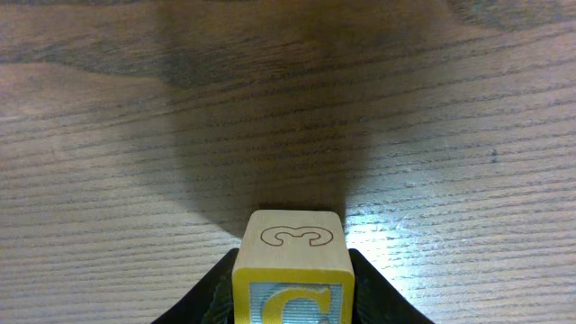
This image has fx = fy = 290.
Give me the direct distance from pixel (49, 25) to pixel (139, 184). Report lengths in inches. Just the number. 2.0
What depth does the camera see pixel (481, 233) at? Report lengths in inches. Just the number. 4.0
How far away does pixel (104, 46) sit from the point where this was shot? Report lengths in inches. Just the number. 3.2
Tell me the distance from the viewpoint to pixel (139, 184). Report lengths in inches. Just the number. 3.9
